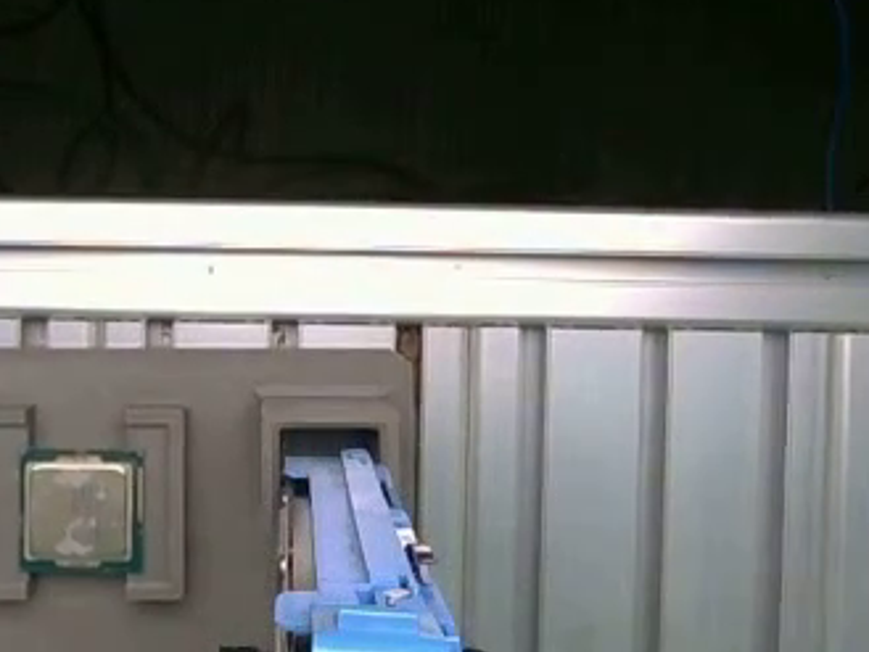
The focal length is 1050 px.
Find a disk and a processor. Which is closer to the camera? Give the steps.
Disk: pixel (360, 542), depth ≈ 18.5 cm
Processor: pixel (83, 516), depth ≈ 31.3 cm
Comparison: 18.5 < 31.3
Closer: disk
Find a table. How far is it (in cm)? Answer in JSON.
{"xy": [783, 542], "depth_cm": 33.9}
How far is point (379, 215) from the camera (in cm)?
33.4
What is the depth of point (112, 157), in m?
1.158
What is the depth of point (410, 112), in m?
1.163
